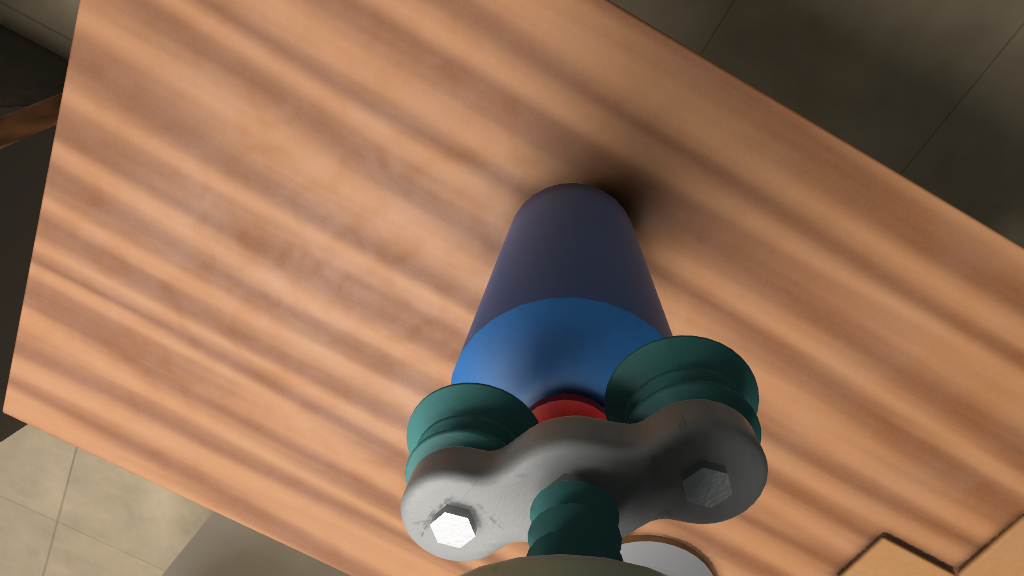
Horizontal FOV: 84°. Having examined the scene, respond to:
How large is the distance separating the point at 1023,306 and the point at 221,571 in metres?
1.545

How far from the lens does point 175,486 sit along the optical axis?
0.430 metres

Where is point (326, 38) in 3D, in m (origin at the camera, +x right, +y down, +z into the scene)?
(-0.099, -0.133, 0.302)

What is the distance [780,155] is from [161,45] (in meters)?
0.341

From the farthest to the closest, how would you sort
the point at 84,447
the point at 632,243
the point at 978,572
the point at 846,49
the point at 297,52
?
1. the point at 846,49
2. the point at 84,447
3. the point at 978,572
4. the point at 297,52
5. the point at 632,243

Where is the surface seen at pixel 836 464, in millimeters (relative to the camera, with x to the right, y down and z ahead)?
(209, 114, 365)

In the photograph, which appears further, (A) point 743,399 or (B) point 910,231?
(B) point 910,231

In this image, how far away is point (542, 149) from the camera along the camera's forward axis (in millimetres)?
311

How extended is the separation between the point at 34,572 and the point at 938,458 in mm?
2370

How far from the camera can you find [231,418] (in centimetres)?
40.1

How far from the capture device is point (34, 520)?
5.490 ft

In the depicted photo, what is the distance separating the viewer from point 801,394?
0.350 metres

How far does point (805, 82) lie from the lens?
1043 mm

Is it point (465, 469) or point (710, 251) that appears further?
point (710, 251)

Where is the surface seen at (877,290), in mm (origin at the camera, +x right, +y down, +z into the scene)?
(207, 1, 321)

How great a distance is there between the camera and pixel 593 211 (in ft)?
0.852

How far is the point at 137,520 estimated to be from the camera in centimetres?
163.0

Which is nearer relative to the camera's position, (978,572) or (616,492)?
(616,492)

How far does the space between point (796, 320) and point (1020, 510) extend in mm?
204

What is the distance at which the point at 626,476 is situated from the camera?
4.06 inches

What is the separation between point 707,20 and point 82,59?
0.986 metres

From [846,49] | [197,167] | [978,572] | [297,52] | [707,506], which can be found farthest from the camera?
[846,49]

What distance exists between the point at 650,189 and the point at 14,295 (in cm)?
134.5
